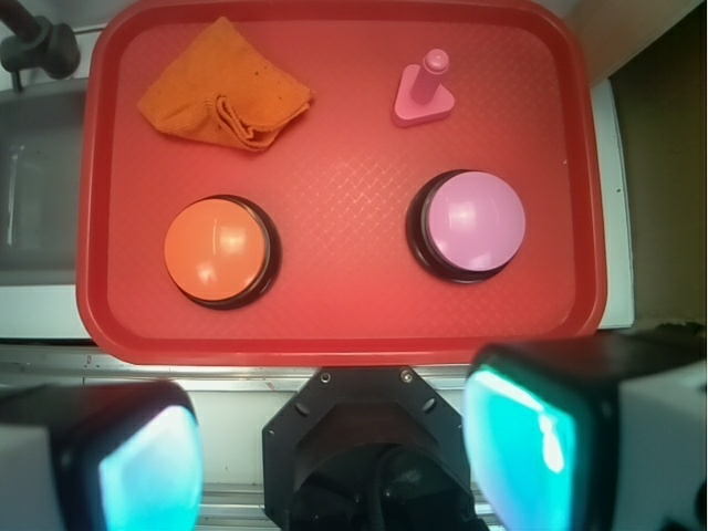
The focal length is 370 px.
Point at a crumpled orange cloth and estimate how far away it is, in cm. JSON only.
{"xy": [221, 85], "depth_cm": 28.2}
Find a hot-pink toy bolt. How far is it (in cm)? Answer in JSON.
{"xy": [424, 90], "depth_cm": 26.5}
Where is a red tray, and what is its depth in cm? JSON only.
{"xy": [332, 336], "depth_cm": 28.5}
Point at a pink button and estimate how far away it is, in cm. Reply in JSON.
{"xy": [476, 219], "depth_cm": 25.4}
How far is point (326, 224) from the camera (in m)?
0.289
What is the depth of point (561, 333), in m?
0.284
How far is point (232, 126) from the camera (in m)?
0.278
